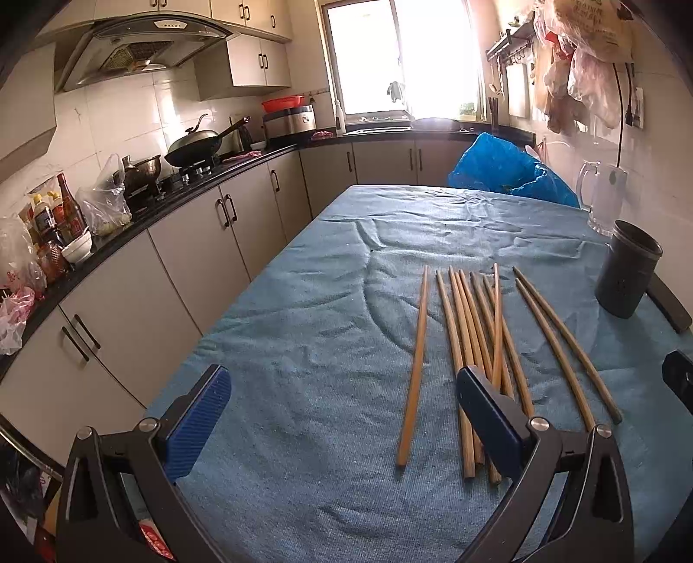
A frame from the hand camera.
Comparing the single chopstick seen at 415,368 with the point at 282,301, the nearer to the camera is the single chopstick seen at 415,368.
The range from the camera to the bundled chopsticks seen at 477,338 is 22.3 centimeters.
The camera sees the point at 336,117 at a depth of 161.9 centimeters.
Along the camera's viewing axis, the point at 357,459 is 15.4 centimeters out.
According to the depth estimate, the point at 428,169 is 136.7 centimeters from the camera.
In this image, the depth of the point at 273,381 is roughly 21.4 centimeters.
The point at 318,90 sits 166.2 centimeters from the camera.
